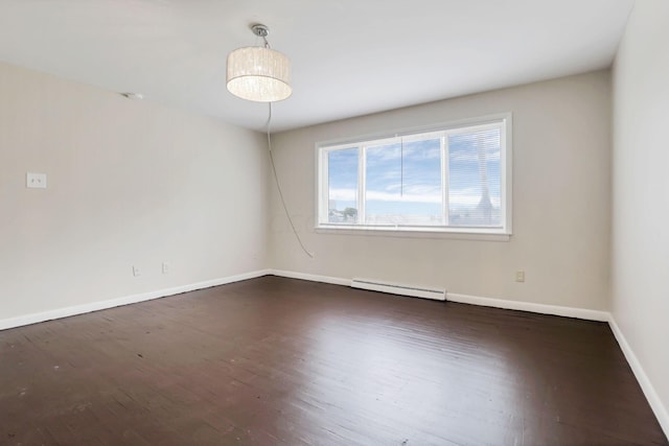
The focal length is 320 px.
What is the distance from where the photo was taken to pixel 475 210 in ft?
12.0

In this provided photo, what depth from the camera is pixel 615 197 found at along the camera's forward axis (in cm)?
272

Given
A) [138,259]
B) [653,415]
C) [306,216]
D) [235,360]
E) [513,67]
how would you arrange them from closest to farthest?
[653,415], [235,360], [513,67], [138,259], [306,216]

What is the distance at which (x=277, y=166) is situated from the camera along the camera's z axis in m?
5.29

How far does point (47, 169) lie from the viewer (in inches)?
120

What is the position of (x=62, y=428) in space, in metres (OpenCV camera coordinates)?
(-1.28, 0.97, 1.52)

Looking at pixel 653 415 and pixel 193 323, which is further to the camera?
pixel 193 323

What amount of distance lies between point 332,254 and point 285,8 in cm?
321

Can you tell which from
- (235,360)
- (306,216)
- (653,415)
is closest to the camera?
(653,415)

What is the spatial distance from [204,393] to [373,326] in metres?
1.55

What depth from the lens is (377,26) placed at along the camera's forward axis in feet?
7.56

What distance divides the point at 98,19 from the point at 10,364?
2.40 metres

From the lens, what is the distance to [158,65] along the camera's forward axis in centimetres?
288

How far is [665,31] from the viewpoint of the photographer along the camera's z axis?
5.04 ft

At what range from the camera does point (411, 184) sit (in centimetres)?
411

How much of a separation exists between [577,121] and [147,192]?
181 inches

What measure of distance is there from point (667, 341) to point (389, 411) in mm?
1334

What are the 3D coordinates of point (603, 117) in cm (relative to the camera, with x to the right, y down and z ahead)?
(244, -96, 294)

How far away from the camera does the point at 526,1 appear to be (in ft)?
6.68

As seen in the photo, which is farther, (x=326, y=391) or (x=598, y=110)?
(x=598, y=110)

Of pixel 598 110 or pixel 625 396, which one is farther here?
pixel 598 110

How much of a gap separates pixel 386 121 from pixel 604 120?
2221 mm

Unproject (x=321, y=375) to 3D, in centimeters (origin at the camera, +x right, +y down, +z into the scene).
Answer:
(-8, 96, 203)
